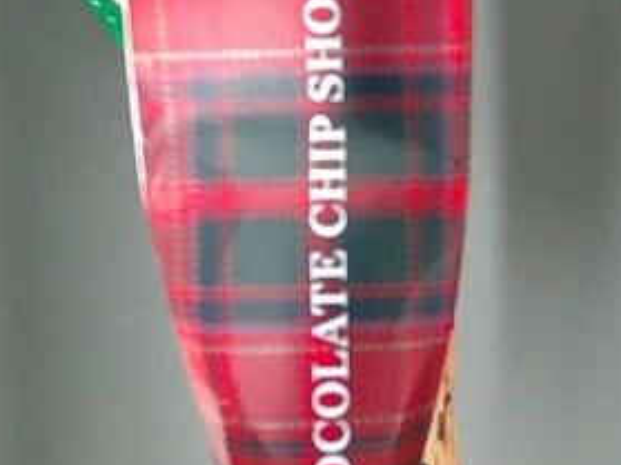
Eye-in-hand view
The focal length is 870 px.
Operator: Tell me the distance from the camera to pixel <201, 290>. Measure in mm. Leave out the unit.
Robot: 106
Operator: Tell me the distance from the camera to pixel <388, 305>. Measure in mm. Leave out the unit.
Robot: 106
Operator: Tell me the distance from the camera to pixel <65, 83>. Measure in mm. Leave out the unit.
Robot: 460
Operator: Tell me the distance from the camera to pixel <139, 377>. Measure in mm. Leave out the unit.
Robot: 488
Operator: Tell me the distance from the camera to pixel <107, 56>. Measure in mm. Leave out the unit.
Robot: 454
Operator: Tell me the distance from the camera to pixel <397, 379>. Measure in mm. Leave out the unit.
Robot: 108
Operator: How far into the scene is pixel <121, 279>, counting from the camera in mm? Leave out the unit.
Robot: 478
